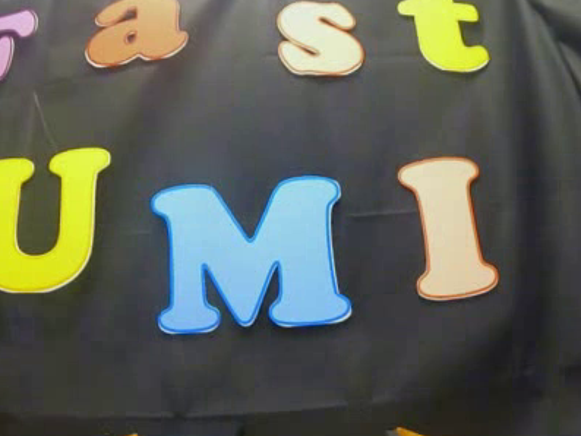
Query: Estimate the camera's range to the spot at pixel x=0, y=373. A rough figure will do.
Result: About 29 inches
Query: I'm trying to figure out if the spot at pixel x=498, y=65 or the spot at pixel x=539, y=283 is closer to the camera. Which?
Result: The spot at pixel x=539, y=283
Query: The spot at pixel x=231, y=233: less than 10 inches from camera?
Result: No
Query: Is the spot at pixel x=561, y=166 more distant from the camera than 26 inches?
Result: Yes
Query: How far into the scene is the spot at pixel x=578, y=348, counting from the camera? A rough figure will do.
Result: About 30 inches
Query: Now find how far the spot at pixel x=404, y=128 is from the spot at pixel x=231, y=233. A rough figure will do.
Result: About 16 inches
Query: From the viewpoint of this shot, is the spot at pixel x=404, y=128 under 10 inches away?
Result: No
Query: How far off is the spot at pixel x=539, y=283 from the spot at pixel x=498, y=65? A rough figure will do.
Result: About 22 inches
